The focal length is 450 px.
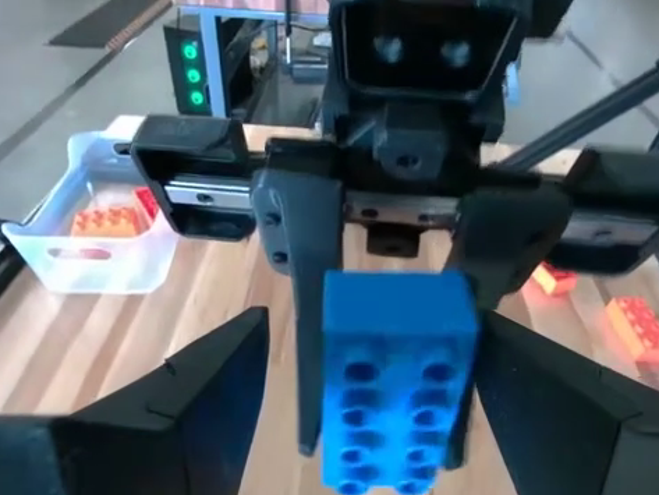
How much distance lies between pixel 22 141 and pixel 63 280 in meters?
2.35

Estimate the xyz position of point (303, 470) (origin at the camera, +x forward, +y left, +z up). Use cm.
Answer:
(34.1, 2.0, -17.0)

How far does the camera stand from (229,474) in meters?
0.08

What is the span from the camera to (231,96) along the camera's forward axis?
2216 mm

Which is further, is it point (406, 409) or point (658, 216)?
point (658, 216)

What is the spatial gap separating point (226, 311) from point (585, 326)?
367mm

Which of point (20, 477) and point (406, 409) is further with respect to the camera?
point (406, 409)

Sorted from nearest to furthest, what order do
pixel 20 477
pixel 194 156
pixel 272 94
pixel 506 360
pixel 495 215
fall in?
pixel 20 477 → pixel 506 360 → pixel 495 215 → pixel 194 156 → pixel 272 94

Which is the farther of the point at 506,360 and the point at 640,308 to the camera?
the point at 640,308

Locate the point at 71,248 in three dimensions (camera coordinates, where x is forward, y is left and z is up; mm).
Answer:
(417, 238, -1)

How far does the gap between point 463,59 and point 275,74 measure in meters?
2.72

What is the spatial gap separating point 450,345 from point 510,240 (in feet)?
0.21

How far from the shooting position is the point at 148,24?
3659mm

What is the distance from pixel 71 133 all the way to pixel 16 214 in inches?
27.29

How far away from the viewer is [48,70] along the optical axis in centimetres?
297.2

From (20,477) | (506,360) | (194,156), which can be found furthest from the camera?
(194,156)

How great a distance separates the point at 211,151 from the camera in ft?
0.51

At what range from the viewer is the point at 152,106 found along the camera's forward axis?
2.65 meters

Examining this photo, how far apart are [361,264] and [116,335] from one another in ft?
0.85

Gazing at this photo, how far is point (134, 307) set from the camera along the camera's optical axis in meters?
0.45

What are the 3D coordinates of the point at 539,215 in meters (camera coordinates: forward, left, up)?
(0.138, -0.065, 0.010)

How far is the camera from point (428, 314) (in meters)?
0.09

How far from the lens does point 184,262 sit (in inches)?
19.67
